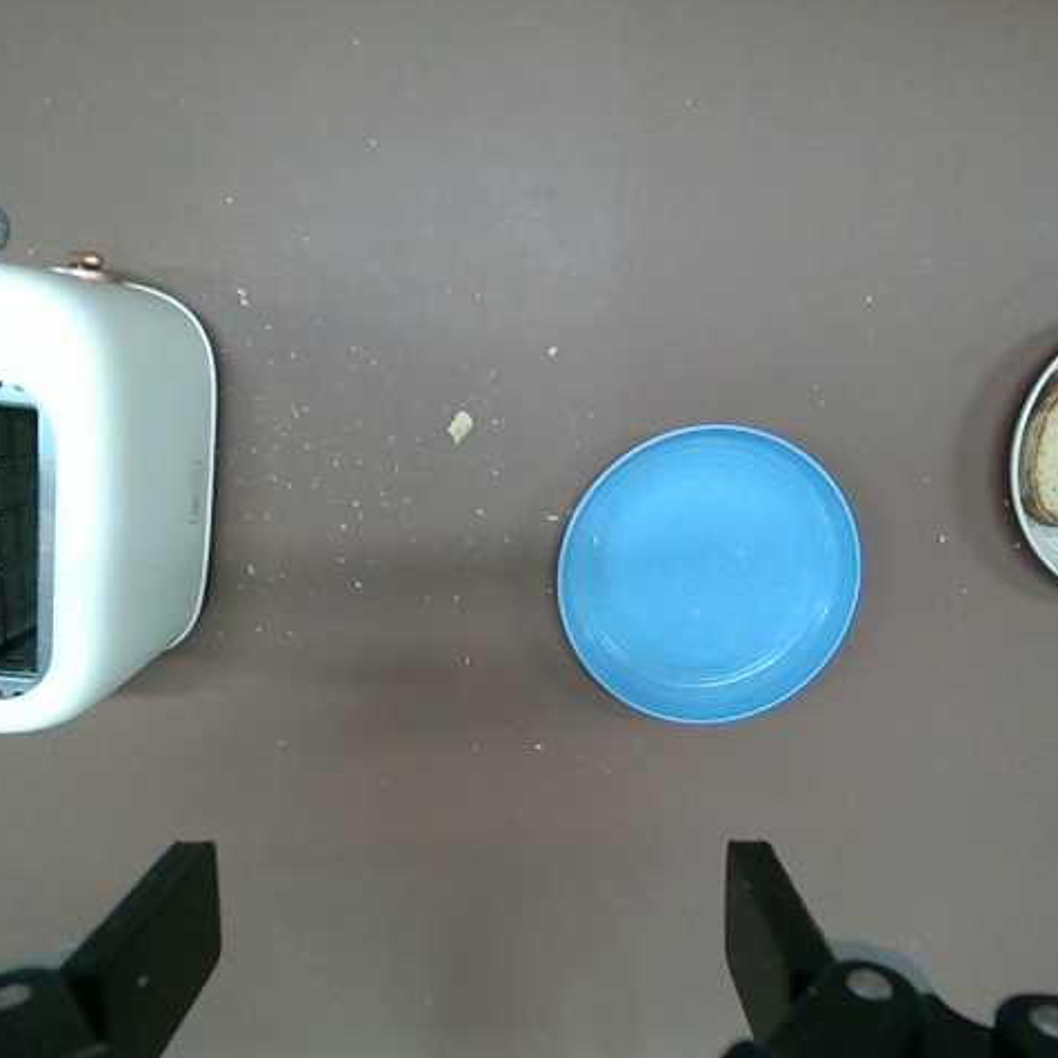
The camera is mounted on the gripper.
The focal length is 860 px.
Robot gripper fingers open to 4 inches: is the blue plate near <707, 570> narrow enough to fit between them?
no
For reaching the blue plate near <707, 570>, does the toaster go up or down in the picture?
down
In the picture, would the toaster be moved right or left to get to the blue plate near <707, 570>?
right
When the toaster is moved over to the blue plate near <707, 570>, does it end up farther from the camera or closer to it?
farther
